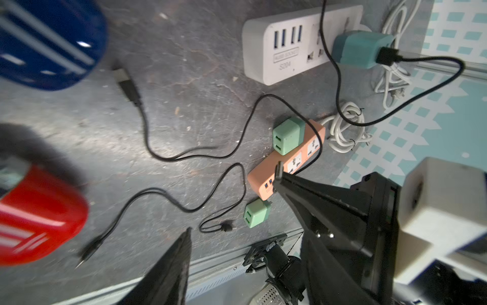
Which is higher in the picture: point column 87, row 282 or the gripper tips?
The gripper tips are higher in the picture.
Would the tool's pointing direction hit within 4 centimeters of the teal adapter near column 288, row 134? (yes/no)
no
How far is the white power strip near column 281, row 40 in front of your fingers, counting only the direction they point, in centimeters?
11.4 centimeters in the pointing direction.
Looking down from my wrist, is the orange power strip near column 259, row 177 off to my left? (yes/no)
no
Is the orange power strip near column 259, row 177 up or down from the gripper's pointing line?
The gripper should go down.
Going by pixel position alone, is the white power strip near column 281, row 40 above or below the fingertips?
In the image, the white power strip near column 281, row 40 is above the fingertips.
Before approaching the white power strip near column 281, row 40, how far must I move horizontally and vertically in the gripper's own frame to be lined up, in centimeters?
The gripper should go 3.2 centimeters to the right and 9.9 centimeters up.
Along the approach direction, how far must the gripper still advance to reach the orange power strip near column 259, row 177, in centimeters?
The orange power strip near column 259, row 177 is 15.6 centimeters ahead.
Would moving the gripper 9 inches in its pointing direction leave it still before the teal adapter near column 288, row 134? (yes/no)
no
